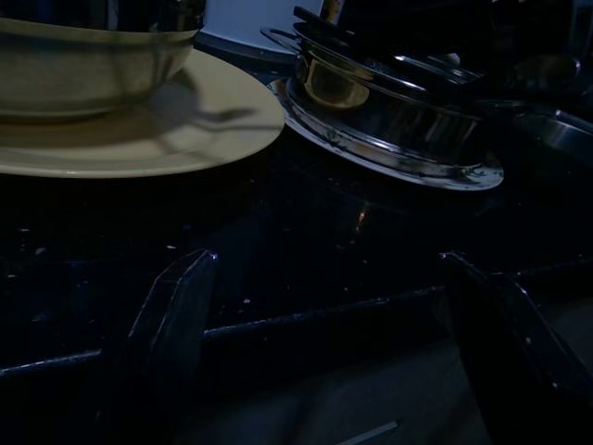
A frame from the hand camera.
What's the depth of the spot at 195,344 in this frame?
9 centimeters

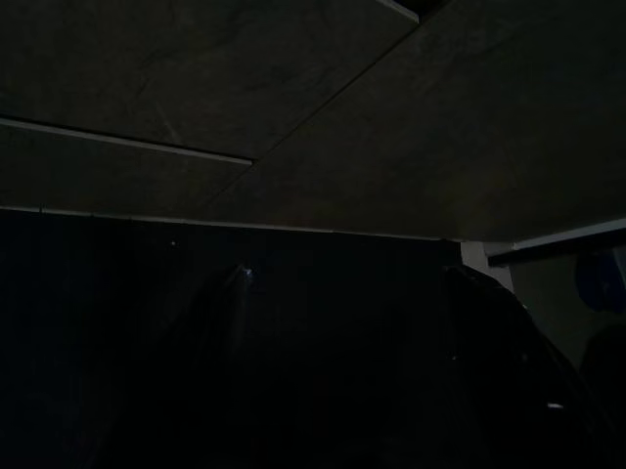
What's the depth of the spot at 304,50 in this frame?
30 centimeters

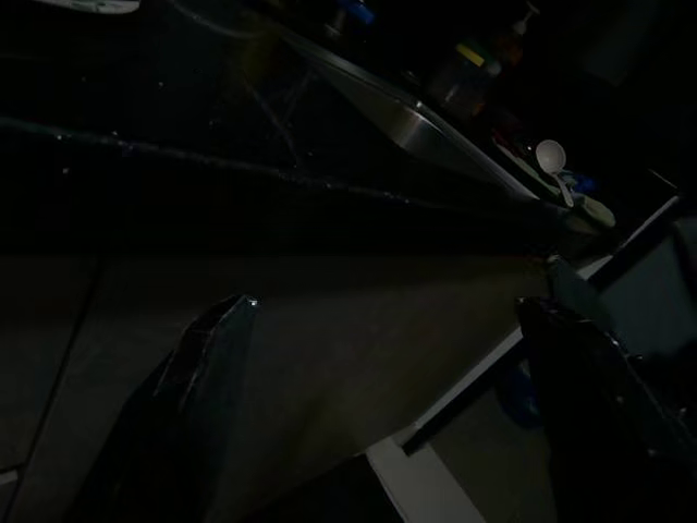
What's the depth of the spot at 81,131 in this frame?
14 centimeters

